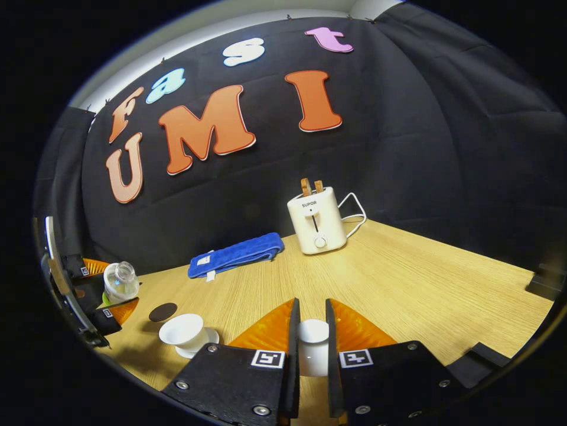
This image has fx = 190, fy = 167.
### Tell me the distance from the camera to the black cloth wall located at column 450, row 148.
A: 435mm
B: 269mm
A: 435mm

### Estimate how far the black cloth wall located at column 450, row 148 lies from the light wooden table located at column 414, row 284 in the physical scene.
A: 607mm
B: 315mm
A: 607mm

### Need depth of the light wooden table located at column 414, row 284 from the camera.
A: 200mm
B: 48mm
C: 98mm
A: 200mm

